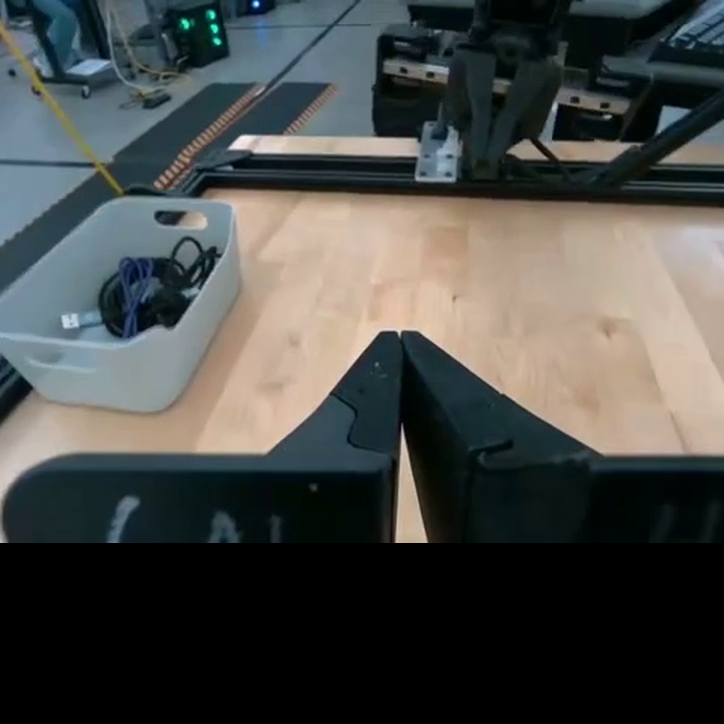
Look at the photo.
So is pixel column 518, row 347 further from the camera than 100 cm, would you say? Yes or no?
no
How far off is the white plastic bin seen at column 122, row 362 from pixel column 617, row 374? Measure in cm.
~36.4 cm
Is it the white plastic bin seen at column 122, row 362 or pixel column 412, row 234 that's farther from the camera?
pixel column 412, row 234
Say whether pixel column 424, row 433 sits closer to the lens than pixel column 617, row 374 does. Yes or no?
yes
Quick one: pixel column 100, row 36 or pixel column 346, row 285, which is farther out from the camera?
pixel column 100, row 36
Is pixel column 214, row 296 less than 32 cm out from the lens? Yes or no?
no
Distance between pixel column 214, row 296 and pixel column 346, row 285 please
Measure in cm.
~12.8 cm
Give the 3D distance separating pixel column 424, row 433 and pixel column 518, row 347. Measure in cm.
~34.9 cm
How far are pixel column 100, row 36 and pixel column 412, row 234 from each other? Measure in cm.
~467.5 cm
